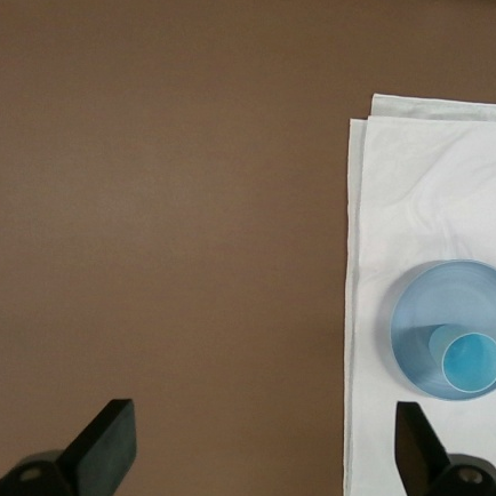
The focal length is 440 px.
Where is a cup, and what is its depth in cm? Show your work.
Location: (468, 357)
Endpoints: (453, 387), (474, 331)
Size in the image = √((474 − 453)² + (387 − 331)²) = 60 px
Actual size ≈ 7.8 cm
Depth = focal length × actual size / size in the image = 440 × 7.8 / 60 = 57.2 cm
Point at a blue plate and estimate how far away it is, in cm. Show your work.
Location: (465, 294)
Endpoints: (460, 261), (460, 399)
Size in the image = 399 − 261 = 138 px
Actual size ≈ 19.6 cm
Depth = focal length × actual size / size in the image = 440 × 19.6 / 138 = 62.5 cm
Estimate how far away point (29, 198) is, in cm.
60.2
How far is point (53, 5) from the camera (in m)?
0.589
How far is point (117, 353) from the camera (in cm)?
61.8
